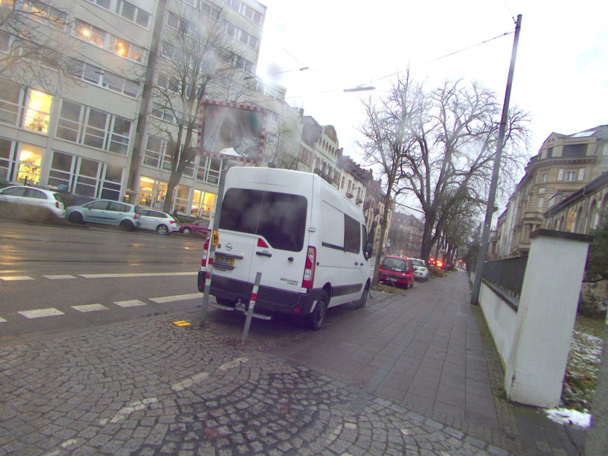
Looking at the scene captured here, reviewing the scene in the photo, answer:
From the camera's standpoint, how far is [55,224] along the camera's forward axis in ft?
54.3

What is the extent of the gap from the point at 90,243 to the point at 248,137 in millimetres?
9696

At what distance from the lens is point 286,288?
5655 millimetres

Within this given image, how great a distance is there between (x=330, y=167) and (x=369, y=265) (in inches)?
2376

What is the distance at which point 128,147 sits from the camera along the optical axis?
3044 cm

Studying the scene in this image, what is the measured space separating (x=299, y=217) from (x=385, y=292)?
9193 millimetres

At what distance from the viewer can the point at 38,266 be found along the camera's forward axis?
739 cm

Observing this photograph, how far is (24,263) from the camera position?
23.9ft

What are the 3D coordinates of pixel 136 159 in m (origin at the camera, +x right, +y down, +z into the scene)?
(-16.01, -6.25, 35.61)

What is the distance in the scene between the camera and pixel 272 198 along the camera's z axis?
5.78 m

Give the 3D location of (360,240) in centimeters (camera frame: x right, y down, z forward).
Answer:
(126, 28, 834)

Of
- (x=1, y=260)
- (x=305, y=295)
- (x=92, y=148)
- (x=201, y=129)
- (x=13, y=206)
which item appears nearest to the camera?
(x=201, y=129)

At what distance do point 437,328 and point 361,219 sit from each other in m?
2.85

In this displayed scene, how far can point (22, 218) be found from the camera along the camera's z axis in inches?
607

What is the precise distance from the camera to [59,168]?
31.3 metres

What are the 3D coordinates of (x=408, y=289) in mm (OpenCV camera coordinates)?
(4965, 2810, 17873)

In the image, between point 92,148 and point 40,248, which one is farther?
point 92,148

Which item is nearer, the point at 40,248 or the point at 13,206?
the point at 40,248

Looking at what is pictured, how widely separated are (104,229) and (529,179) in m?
59.6

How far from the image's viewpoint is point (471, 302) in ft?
51.2

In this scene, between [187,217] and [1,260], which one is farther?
[187,217]

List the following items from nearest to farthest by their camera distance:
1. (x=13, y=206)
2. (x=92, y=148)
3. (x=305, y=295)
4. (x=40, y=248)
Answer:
(x=305, y=295) < (x=40, y=248) < (x=13, y=206) < (x=92, y=148)

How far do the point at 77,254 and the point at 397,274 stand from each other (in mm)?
13130
